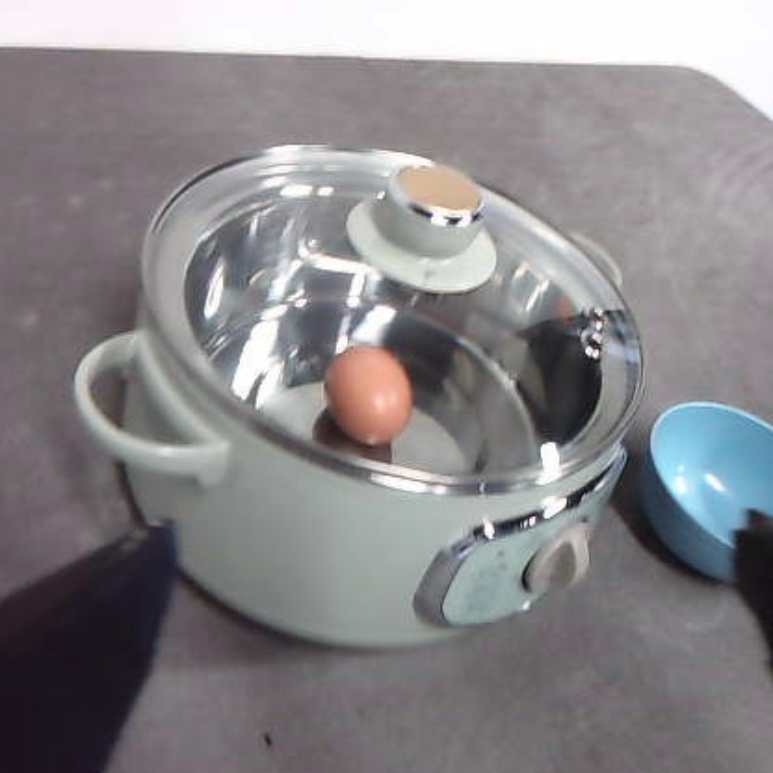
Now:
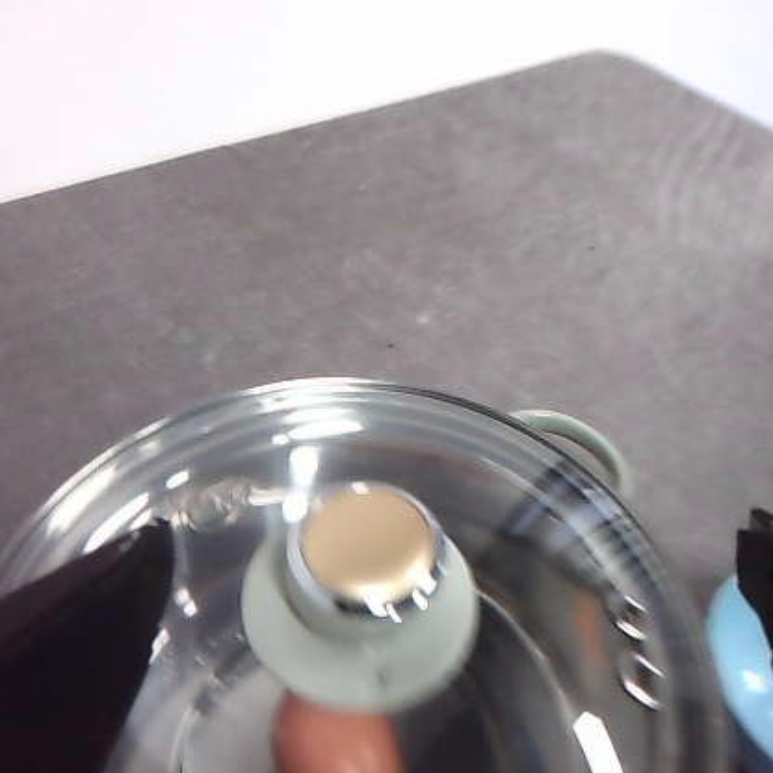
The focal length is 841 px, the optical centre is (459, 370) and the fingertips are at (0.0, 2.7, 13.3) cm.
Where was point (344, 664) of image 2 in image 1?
[406, 262]
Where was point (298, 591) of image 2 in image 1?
[388, 207]
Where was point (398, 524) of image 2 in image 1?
[460, 189]
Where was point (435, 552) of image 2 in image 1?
[477, 210]
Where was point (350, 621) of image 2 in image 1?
[419, 220]
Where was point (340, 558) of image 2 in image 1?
[421, 191]
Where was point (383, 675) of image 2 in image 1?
[428, 274]
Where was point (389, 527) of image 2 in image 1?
[454, 188]
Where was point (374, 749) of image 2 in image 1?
[396, 390]
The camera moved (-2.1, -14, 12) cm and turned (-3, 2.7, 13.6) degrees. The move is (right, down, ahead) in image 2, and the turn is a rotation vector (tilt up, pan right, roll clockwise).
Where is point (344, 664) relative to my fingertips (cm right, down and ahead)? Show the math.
Match in image 1: (406, 262)
Lens distortion: small
Corrected for the turn = (406, 262) rotated by (3, -2.7, -13.6) degrees = (336, 237)
Disparity in y = 237 - 664 = -427 px
Pixels from centre = 237 - 370 = -133 px
Depth = (focal length × move down - pixels from centre × move ahead) / disparity = (841 × (-14) - (-133) × 12) / (-427) = (-11774 - (-1596)) / (-427) = -10178 / (-427) = 23.8 cm
Right of the camera = (x - centre x) × depth / focal length = (344 - 459) × 23.8 / 841 = -3.3 cm
Down from the camera = (y - centre y) × depth / focal length = (664 - 370) × 23.8 / 841 = 8.3 cm
Offset = (right, down, depth) - fingertips = (-3.3, 8.3, 23.8) - (0.0, 2.7, 13.3) = (-3.3, 5.6, 10.5) cm
Between the fingers? no
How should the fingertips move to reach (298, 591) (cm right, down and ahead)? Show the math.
Match in image 1: (388, 207)
Lens distortion: small
Corrected for the turn = (388, 207) rotated by (3, -2.7, -13.6) degrees = (305, 187)
Disparity in y = 187 - 591 = -404 px
Pixels from centre = 187 - 370 = -183 px
Depth = (focal length × move down - pixels from centre × move ahead) / disparity = (841 × (-14) - (-183) × 12) / (-404) = (-11774 - (-2196)) / (-404) = -9578 / (-404) = 23.7 cm
Right of the camera = (x - centre x) × depth / focal length = (298 - 459) × 23.7 / 841 = -4.5 cm
Down from the camera = (y - centre y) × depth / focal length = (591 - 370) × 23.7 / 841 = 6.2 cm
Offset = (right, down, depth) - fingertips = (-4.5, 6.2, 23.7) - (0.0, 2.7, 13.3) = (-4.5, 3.5, 10.4) cm
Between the fingers? no
